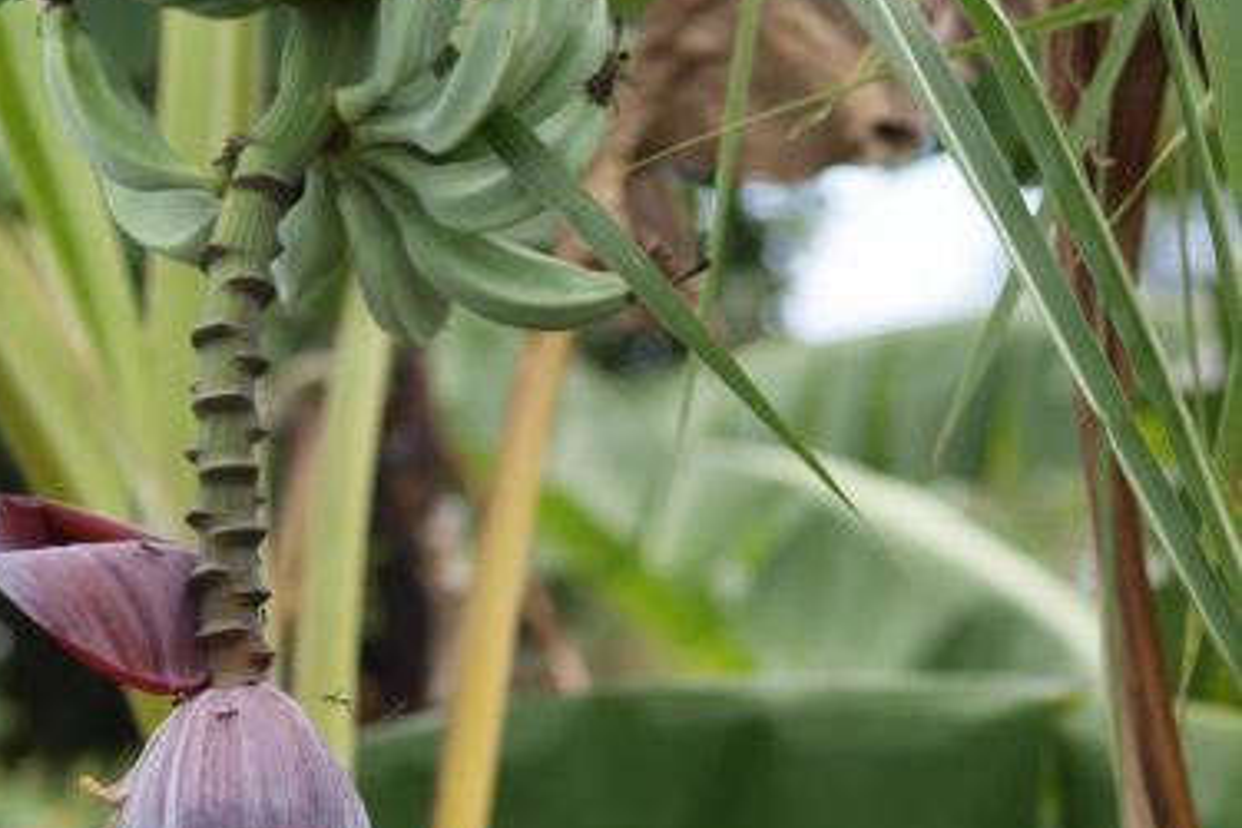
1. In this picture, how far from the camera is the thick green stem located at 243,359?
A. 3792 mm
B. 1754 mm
B
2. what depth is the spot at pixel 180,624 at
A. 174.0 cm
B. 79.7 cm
A
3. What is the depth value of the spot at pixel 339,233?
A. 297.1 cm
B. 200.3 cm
B
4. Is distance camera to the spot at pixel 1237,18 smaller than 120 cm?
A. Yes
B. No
B
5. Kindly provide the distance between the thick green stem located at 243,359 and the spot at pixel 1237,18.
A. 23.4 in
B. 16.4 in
B
